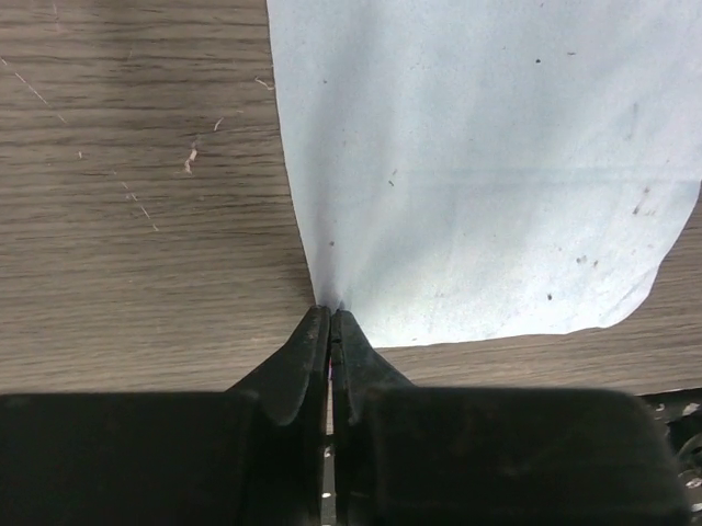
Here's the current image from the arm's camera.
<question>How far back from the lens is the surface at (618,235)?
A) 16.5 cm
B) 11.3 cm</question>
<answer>A</answer>
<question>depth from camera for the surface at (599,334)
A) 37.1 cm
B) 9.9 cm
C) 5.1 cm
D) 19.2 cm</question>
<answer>D</answer>
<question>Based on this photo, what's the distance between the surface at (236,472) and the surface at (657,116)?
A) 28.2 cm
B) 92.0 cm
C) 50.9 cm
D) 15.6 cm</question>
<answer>D</answer>
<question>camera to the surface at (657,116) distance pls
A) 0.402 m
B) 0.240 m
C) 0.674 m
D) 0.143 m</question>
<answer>D</answer>
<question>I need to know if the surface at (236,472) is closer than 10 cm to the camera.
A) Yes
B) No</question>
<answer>A</answer>
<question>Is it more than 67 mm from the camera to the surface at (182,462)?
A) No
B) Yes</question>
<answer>A</answer>
